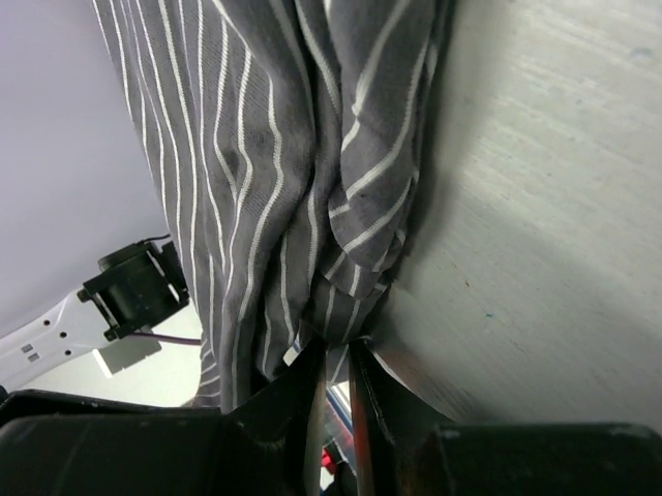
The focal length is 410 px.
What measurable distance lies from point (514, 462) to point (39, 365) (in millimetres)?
467

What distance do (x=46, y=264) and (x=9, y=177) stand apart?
176mm

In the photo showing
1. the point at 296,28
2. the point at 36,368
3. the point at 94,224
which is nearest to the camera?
the point at 296,28

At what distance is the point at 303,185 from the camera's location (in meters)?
0.084

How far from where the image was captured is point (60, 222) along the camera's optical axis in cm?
66.0

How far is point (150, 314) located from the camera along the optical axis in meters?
0.420

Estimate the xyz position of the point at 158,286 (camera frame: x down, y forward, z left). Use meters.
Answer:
(0.034, 0.424, 0.189)

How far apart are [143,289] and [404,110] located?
0.416 metres

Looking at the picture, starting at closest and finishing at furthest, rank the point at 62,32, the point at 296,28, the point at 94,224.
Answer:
the point at 296,28
the point at 62,32
the point at 94,224

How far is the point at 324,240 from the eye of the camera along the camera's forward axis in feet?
0.310

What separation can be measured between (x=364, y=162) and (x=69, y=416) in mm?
55

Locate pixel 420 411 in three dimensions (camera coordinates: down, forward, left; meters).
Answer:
(0.029, 0.075, -0.015)

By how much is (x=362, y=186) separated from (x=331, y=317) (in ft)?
0.163

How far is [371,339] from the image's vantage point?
0.436ft

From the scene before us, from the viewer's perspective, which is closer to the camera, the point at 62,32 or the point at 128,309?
the point at 128,309

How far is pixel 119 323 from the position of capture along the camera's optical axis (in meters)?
0.410

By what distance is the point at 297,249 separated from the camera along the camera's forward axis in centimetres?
9.7

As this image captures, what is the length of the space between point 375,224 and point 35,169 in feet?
2.258

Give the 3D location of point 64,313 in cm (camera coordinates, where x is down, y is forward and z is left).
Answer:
(5.7, 38.9, 26.6)

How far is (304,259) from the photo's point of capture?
97mm

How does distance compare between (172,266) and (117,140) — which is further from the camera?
(117,140)

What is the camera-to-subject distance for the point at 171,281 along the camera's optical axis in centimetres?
43.5

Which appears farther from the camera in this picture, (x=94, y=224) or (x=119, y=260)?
(x=94, y=224)
